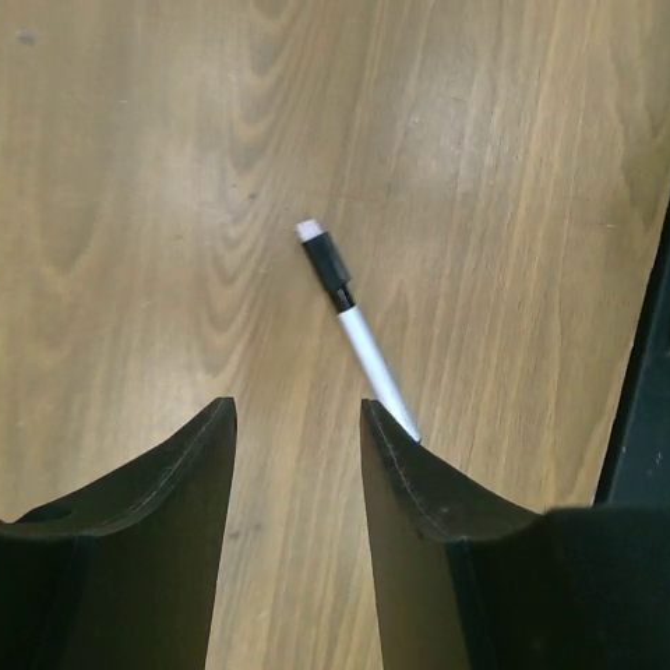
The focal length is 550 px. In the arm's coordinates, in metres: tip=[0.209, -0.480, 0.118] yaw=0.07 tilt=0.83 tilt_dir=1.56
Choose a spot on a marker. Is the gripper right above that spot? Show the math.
Marker: at (318, 244)
Where the gripper would land: (289, 373)
Error right in the image ≈ 0.013 m
Error up in the image ≈ 0.055 m
Image right, in the arm's axes = (cos(yaw), sin(yaw)) = (cos(0.07), sin(0.07)) = (0.998, 0.070)
Image up, in the arm's axes = (-sin(yaw), cos(yaw)) = (-0.070, 0.998)
Move = error right * image right + error up * image up = 0.013 * (0.998, 0.070) + 0.055 * (-0.070, 0.998) = (0.009, 0.056) m
New position = tip + move = (0.209, -0.480) + (0.009, 0.056) = (0.218, -0.424) m
Distance to move = sqrt(0.009^2 + 0.056^2) = 0.057 m
Lined up (within 0.02 m)? 0.057 >= 0.02, so no
